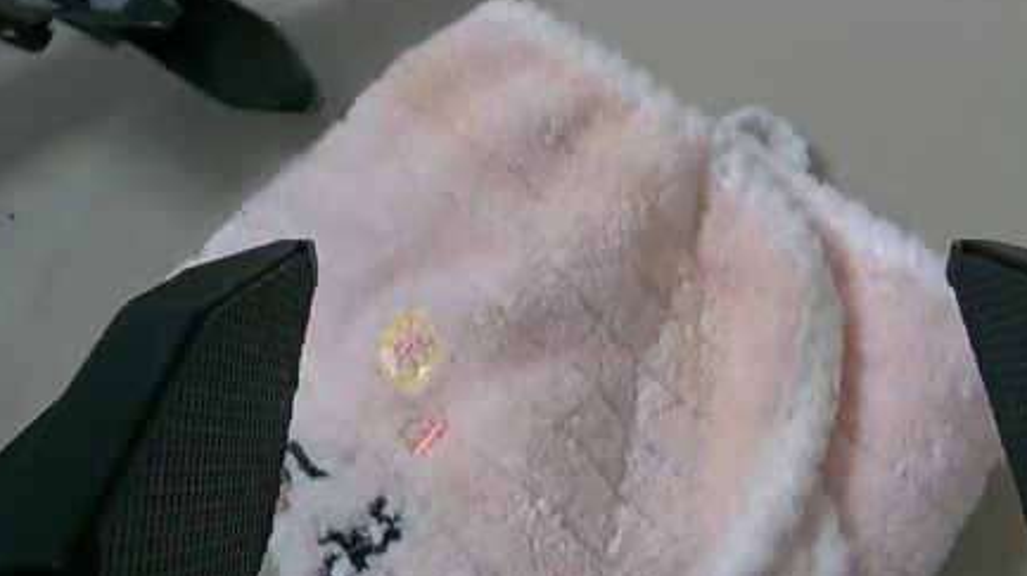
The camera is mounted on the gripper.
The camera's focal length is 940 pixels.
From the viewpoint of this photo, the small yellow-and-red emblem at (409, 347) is 192 mm away.
